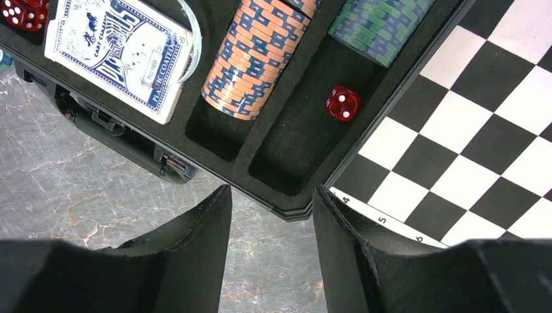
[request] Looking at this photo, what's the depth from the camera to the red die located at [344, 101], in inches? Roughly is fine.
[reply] 7 in
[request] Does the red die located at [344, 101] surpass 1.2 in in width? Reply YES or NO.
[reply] NO
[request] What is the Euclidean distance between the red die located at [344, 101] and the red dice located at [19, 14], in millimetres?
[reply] 231 mm
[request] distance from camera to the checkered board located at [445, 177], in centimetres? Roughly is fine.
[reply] 23 cm
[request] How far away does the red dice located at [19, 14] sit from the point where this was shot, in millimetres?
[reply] 196 mm
